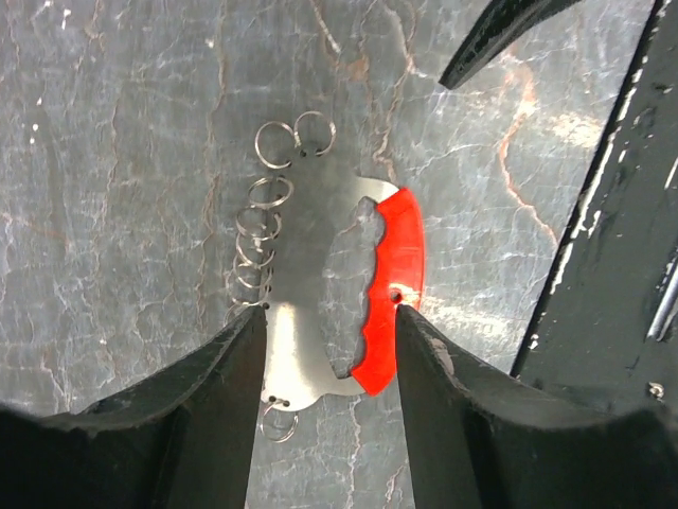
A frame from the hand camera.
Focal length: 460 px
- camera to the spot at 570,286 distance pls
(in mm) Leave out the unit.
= 256
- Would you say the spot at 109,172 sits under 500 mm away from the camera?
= Yes.
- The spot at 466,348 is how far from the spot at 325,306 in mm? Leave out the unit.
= 84
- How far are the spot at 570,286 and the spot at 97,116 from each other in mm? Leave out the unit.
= 273
